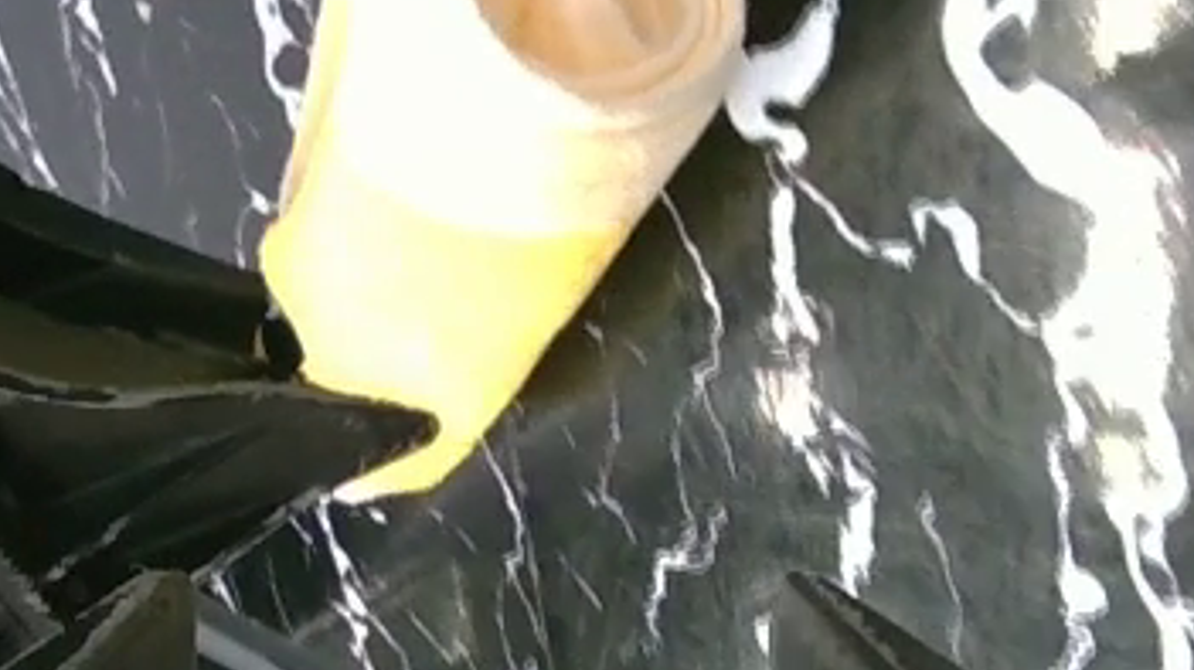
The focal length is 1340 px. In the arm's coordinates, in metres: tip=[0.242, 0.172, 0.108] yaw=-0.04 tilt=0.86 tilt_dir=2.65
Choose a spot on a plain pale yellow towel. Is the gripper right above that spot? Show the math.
Plain pale yellow towel: at (532, 8)
Where the gripper would land: (928, 327)
Gap right in the picture: about -0.046 m
Gap up in the picture: about 0.048 m
Picture right, in the arm's axes = (cos(yaw), sin(yaw)) = (cos(-0.04), sin(-0.04)) = (0.999, -0.040)
Picture up, in the arm's axes = (-sin(yaw), cos(yaw)) = (0.040, 0.999)
Move = gap right * picture right + gap up * picture up = -0.046 * (0.999, -0.040) + 0.048 * (0.040, 0.999) = (-0.044, 0.050) m
New position = tip + move = (0.242, 0.172) + (-0.044, 0.050) = (0.198, 0.222) m
Distance to move = sqrt((-0.044)^2 + 0.050^2) = 0.067 m
Lined up (within 0.02 m)? 0.067 >= 0.02, so no
